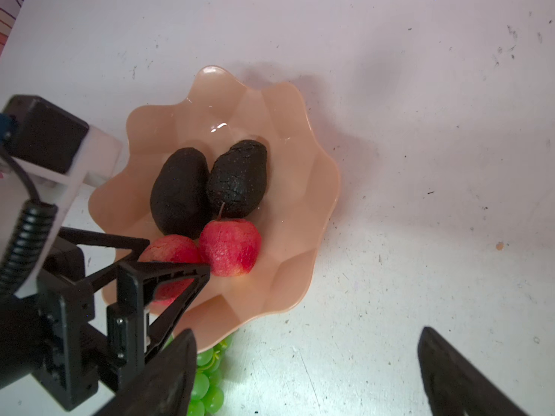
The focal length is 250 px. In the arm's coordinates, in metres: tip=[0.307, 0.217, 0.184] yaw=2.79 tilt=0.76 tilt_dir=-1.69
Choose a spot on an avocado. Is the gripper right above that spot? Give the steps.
Avocado: at (239, 176)
Going straight down, the gripper lands at: (338, 296)
Gap right in the image ≈ -0.094 m
Gap up in the image ≈ 0.111 m
Image right, in the arm's axes = (cos(yaw), sin(yaw)) = (cos(2.79), sin(2.79)) = (-0.939, 0.344)
Image up, in the arm's axes = (-sin(yaw), cos(yaw)) = (-0.344, -0.939)
Move = gap right * image right + gap up * image up = -0.094 * (-0.939, 0.344) + 0.111 * (-0.344, -0.939) = (0.050, -0.137) m
Target = tip + move = (0.307, 0.217) + (0.050, -0.137) = (0.357, 0.080) m
Length of the move = sqrt(0.050^2 + (-0.137)^2) = 0.146 m
Lined up (within 0.02 m)? 0.146 >= 0.02, so no
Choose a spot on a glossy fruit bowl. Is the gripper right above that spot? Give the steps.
Glossy fruit bowl: at (226, 113)
Going straight down, the gripper lands at: (338, 296)
Gap right in the image ≈ -0.123 m
Gap up in the image ≈ 0.192 m
Image right, in the arm's axes = (cos(yaw), sin(yaw)) = (cos(2.79), sin(2.79)) = (-0.939, 0.344)
Image up, in the arm's axes = (-sin(yaw), cos(yaw)) = (-0.344, -0.939)
Move = gap right * image right + gap up * image up = -0.123 * (-0.939, 0.344) + 0.192 * (-0.344, -0.939) = (0.049, -0.223) m
Target = tip + move = (0.307, 0.217) + (0.049, -0.223) = (0.356, -0.006) m
Length of the move = sqrt(0.049^2 + (-0.223)^2) = 0.228 m
Lined up (within 0.02 m)? 0.228 >= 0.02, so no
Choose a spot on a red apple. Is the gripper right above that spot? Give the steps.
Red apple: at (231, 240)
Going straight down, the gripper lands at: (338, 296)
Gap right in the image ≈ -0.097 m
Gap up in the image ≈ 0.051 m
Image right, in the arm's axes = (cos(yaw), sin(yaw)) = (cos(2.79), sin(2.79)) = (-0.939, 0.344)
Image up, in the arm's axes = (-sin(yaw), cos(yaw)) = (-0.344, -0.939)
Move = gap right * image right + gap up * image up = -0.097 * (-0.939, 0.344) + 0.051 * (-0.344, -0.939) = (0.074, -0.081) m
Target = tip + move = (0.307, 0.217) + (0.074, -0.081) = (0.381, 0.136) m
Length of the move = sqrt(0.074^2 + (-0.081)^2) = 0.110 m
Lined up (within 0.02 m)? 0.110 >= 0.02, so no
